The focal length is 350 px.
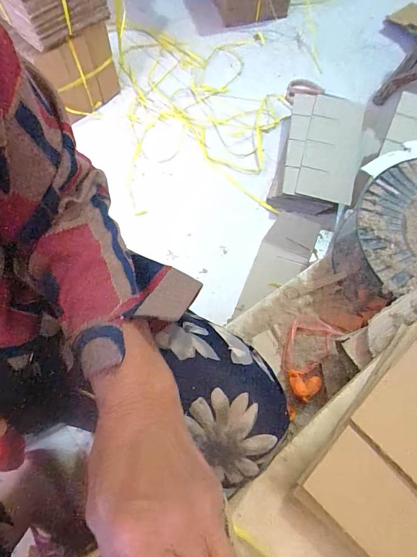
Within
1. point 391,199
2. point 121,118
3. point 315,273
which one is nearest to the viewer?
point 391,199

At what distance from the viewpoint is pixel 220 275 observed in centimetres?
82.8

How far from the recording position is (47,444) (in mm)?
645

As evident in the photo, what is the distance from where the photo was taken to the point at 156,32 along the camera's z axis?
1.144 meters

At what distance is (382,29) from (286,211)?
79.0 centimetres

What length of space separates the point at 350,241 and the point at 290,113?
0.596m

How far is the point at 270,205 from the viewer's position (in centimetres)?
89.1

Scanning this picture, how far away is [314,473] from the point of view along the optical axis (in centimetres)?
32.8

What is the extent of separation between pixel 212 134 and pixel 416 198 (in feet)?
2.044

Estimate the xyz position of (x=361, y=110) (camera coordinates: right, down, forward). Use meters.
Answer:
(0.401, -0.439, 0.942)

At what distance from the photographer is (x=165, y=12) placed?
4.257ft

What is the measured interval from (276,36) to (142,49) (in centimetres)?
41.6

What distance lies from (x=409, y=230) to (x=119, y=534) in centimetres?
48.2

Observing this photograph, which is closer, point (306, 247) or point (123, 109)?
point (306, 247)

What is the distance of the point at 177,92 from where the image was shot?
1074 mm

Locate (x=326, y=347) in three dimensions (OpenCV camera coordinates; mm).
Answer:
(163, 95, 479)

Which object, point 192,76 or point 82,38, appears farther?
point 192,76

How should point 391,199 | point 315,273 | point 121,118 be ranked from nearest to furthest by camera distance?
point 391,199, point 315,273, point 121,118

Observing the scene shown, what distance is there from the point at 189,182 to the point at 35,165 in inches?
30.17

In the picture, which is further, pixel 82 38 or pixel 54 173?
pixel 82 38

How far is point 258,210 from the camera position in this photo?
89.6cm

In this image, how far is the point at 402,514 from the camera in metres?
0.316

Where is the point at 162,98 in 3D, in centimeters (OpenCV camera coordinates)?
(-13.8, -53.1, 105.6)
